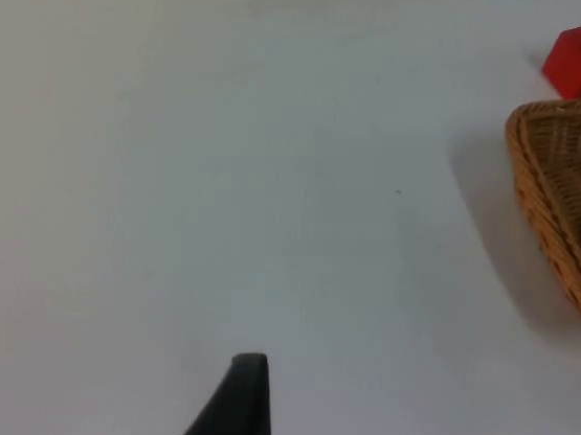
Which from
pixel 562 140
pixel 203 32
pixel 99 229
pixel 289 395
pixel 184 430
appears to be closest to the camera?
pixel 184 430

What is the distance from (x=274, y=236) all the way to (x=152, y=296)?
3.99 inches

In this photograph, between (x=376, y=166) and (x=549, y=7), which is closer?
(x=376, y=166)

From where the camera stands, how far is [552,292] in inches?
18.95

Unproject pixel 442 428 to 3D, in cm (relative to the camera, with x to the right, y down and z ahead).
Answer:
(9.8, 13.6, 41.9)

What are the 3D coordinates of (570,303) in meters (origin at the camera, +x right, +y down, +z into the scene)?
(0.205, 0.063, 0.477)

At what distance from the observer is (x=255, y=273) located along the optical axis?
47.0 centimetres

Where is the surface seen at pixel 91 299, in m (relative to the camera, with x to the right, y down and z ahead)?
(-0.138, 0.057, 0.448)

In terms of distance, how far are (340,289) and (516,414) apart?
0.467 ft

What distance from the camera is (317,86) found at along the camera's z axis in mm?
581

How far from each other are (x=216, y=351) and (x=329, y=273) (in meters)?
0.102

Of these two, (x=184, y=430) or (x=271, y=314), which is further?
(x=271, y=314)

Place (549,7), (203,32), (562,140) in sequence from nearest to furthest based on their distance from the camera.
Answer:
(562,140)
(203,32)
(549,7)

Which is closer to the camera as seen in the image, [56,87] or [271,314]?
[271,314]

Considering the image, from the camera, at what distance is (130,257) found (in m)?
0.469

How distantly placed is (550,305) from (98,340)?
1.055 feet

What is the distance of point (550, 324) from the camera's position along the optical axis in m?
0.466

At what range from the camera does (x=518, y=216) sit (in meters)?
0.517

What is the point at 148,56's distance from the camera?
0.584 m

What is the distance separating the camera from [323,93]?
0.577 meters

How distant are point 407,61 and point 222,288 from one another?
0.966 ft

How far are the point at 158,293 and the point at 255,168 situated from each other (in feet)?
0.438

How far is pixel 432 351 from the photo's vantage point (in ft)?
1.468
